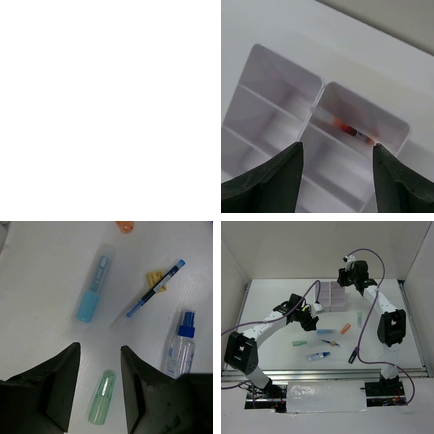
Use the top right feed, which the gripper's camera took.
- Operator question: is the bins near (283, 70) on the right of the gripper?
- No.
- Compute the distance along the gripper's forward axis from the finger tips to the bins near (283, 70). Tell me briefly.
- I'd say 0.15m.
